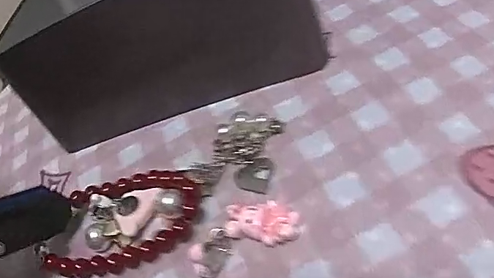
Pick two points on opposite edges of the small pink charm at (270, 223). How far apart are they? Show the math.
Real size ~ 2.7 cm
Endpoints: (224, 228), (299, 220)
Size in the image = sqrt((299 - 224)**2 + (228 - 220)**2) = 75 px
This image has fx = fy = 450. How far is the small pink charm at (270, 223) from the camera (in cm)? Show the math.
Distance = focal length * real size / size in the image = 450 * 2.7 / 75 = 16.2 cm
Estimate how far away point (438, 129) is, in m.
0.162
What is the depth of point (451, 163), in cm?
15.3
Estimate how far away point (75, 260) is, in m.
0.161
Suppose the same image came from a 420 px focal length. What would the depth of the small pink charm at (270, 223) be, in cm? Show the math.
Distance = focal length * real size / size in the image = 420 * 2.7 / 75 = 15.1 cm
